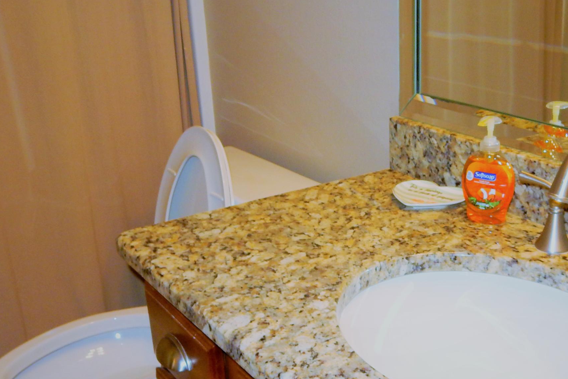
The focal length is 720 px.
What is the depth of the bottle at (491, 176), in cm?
114.7
